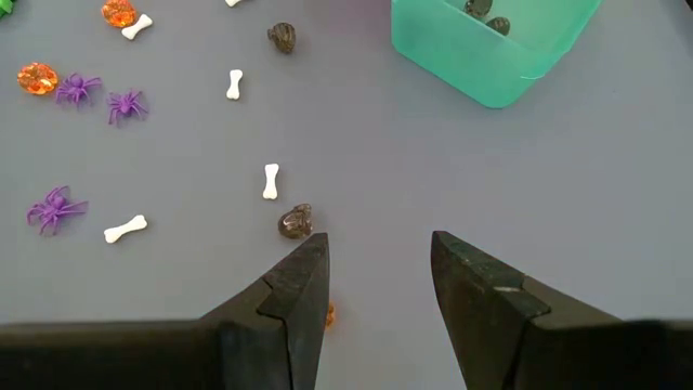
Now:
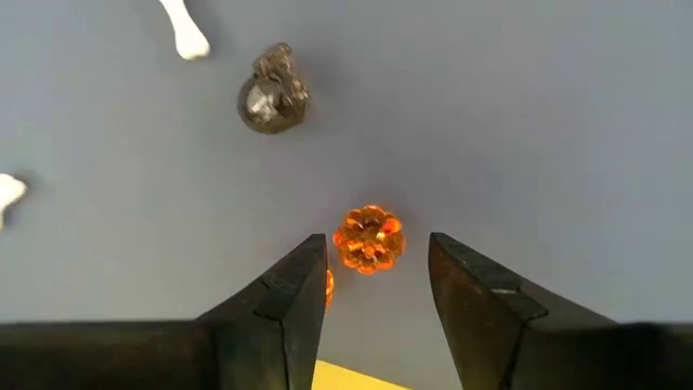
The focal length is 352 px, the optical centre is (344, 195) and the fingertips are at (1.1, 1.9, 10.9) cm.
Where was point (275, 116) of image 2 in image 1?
[296, 228]
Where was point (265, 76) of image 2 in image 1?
[298, 212]
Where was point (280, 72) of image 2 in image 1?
[305, 212]
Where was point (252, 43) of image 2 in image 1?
[295, 201]
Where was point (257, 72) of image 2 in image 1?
[294, 209]
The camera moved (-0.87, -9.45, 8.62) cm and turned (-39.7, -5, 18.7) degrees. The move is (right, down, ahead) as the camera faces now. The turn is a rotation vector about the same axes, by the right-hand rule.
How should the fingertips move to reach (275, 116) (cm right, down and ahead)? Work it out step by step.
In image 1: (296, 228)
Lens distortion: small
With the camera's turn undone = (296, 228) rotated by (39.7, 5, -18.7) degrees = (291, -27)
Parallax in y = -27 - 116 = -143 px
Pixels from centre = -27 - 195 = -222 px
Depth = (focal length · move down - pixels from centre · move ahead) / parallax = (352 · (-9.45) - (-222) · 8.62) / (-143) = (-3326.4 - (-1913.64)) / (-143) = -1412.76 / (-143) = 9.9 cm
Right of the camera = (x - centre x) · depth / focal length = (275 - 344) · 9.9 / 352 = -1.9 cm
Down from the camera = (y - centre y) · depth / focal length = (116 - 195) · 9.9 / 352 = -2.2 cm
Offset = (right, down, depth) - fingertips = (-1.9, -2.2, 9.9) - (1.1, 1.9, 10.9) = (-3.0, -4.1, -1.0) cm
Would closing now pinch that exact spot? no
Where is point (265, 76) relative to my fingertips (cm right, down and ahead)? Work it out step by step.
In image 1: (298, 212)
Lens distortion: small
With the camera's turn undone = (298, 212) rotated by (39.7, 5, -18.7) degrees = (285, -49)
Parallax in y = -49 - 76 = -125 px
Pixels from centre = -49 - 195 = -244 px
Depth = (focal length · move down - pixels from centre · move ahead) / parallax = (352 · (-9.45) - (-244) · 8.62) / (-125) = (-3326.4 - (-2103.28)) / (-125) = -1223.12 / (-125) = 9.8 cm
Right of the camera = (x - centre x) · depth / focal length = (265 - 344) · 9.8 / 352 = -2.2 cm
Down from the camera = (y - centre y) · depth / focal length = (76 - 195) · 9.8 / 352 = -3.3 cm
Offset = (right, down, depth) - fingertips = (-2.2, -3.3, 9.8) - (1.1, 1.9, 10.9) = (-3.3, -5.2, -1.1) cm
Would closing now pinch that exact spot? no
